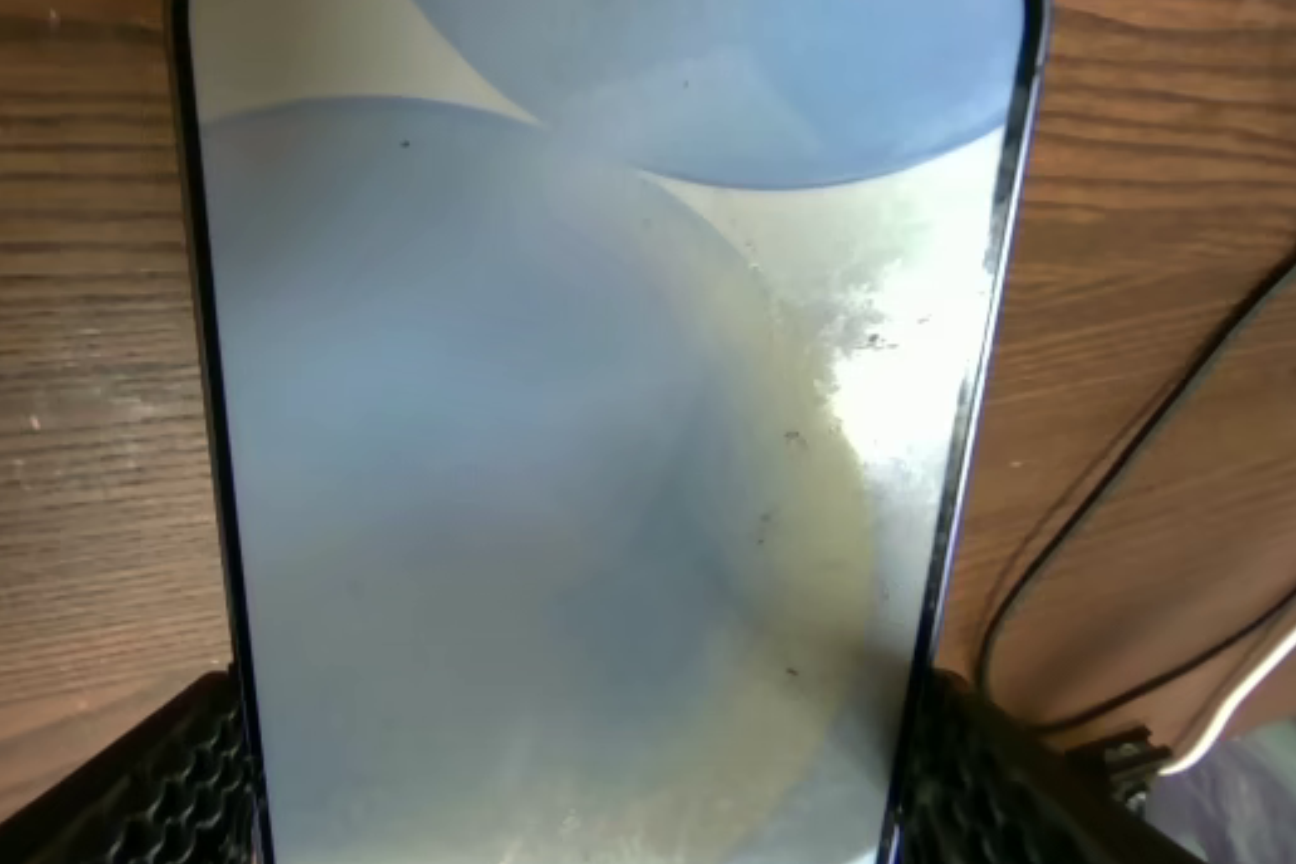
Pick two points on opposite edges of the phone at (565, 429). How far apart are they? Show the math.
Real size ≈ 7.7 cm
Endpoints: (212, 429), (973, 429)
Apparent size = 973 - 212 = 761 px
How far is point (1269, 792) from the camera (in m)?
0.76
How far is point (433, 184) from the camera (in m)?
0.07
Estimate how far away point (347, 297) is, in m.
0.08
